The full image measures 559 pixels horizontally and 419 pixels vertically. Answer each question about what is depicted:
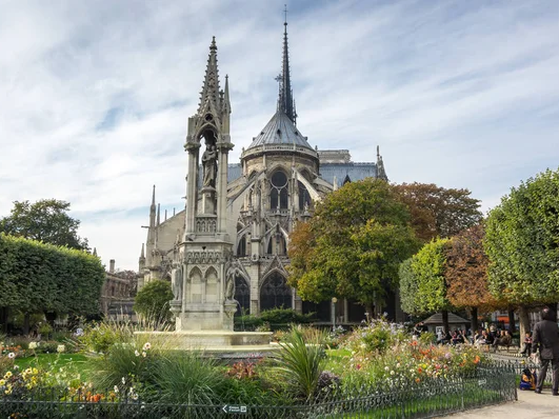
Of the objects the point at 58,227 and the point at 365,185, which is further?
the point at 58,227

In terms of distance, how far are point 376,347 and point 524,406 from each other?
4150 millimetres

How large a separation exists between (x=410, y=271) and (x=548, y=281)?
14007 millimetres

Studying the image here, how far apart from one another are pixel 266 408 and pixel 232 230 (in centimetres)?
5604

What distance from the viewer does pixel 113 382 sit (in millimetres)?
7612

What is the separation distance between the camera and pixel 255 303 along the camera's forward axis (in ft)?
169

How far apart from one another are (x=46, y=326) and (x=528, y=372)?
2537 centimetres

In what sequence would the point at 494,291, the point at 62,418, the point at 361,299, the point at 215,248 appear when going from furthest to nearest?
the point at 361,299, the point at 494,291, the point at 215,248, the point at 62,418

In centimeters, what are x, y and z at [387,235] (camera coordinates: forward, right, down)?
(3500, 719, 171)

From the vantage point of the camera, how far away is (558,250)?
17.7 meters

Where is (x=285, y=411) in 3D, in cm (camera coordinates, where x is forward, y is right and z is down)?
(713, 9, 272)

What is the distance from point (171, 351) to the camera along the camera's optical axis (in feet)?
26.4

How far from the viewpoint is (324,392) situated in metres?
7.95

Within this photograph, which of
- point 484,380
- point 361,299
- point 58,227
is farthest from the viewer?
point 58,227

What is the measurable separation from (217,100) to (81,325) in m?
15.0

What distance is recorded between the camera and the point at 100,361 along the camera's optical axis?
7.91 metres

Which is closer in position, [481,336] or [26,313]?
[481,336]

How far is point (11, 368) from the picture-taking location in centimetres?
808

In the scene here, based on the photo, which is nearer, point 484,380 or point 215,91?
point 484,380

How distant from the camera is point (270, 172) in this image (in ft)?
222

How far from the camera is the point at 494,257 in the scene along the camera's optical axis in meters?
21.8

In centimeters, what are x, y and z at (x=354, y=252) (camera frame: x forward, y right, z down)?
(3521, 498, 284)

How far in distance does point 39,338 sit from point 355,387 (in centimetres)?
2013
